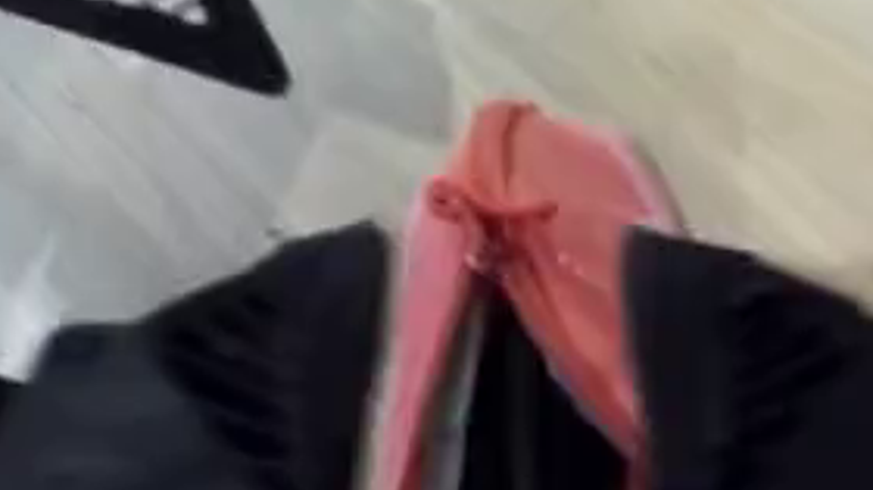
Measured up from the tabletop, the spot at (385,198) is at 0 mm.
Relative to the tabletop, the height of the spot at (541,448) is 83 mm.
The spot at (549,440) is 82 mm above the tabletop.
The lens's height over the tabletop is 346 mm.
